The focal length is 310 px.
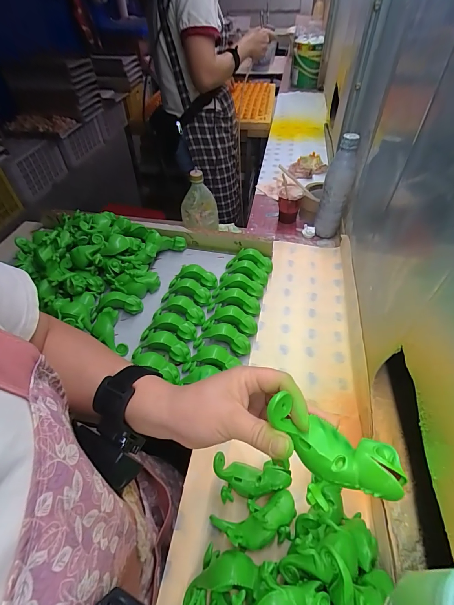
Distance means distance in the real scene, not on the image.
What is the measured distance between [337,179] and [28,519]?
2.264 ft

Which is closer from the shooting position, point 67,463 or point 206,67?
point 67,463

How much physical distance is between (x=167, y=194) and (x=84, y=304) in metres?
1.201

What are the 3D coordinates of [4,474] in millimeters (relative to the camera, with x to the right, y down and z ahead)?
(-111, 85, 152)

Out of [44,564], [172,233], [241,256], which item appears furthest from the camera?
[172,233]

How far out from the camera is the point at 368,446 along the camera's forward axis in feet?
0.709

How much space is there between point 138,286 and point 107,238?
0.117 metres

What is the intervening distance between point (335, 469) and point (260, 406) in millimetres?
74

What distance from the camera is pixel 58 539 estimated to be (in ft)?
0.547

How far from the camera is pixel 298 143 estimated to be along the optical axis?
108.6 centimetres

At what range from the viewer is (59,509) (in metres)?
0.172

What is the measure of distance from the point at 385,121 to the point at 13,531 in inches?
28.66

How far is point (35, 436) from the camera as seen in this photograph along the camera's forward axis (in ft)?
0.566

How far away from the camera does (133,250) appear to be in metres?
0.638

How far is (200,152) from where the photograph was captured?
1049mm

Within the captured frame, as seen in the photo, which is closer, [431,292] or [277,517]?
[431,292]

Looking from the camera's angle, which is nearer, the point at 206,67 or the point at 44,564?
the point at 44,564

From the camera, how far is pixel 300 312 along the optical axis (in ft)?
1.959

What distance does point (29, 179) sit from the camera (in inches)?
90.47

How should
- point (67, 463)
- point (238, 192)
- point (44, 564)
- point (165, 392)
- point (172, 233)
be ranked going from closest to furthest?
point (44, 564), point (67, 463), point (165, 392), point (172, 233), point (238, 192)

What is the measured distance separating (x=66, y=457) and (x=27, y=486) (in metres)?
0.027

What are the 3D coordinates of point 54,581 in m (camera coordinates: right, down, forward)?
(-0.090, 0.146, 0.161)

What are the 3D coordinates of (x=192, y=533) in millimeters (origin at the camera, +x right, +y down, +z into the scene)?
(-41, 279, 369)
